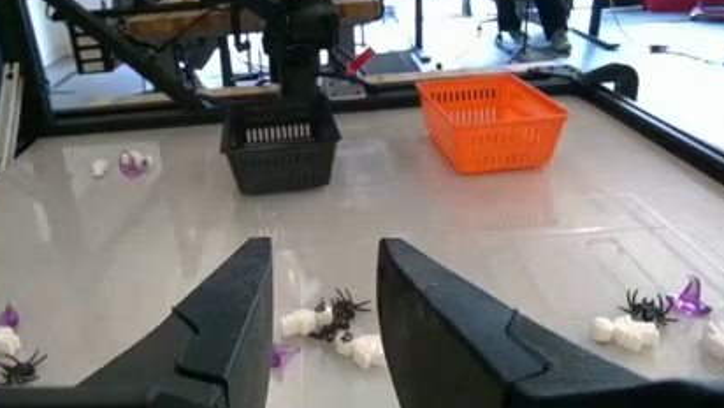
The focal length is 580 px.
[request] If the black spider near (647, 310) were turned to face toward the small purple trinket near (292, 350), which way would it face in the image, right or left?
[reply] left
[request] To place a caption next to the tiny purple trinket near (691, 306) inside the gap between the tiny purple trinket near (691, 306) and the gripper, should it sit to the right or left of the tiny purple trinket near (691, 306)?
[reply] left
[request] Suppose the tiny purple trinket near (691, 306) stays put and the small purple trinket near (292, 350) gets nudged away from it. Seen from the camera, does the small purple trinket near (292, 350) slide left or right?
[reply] left
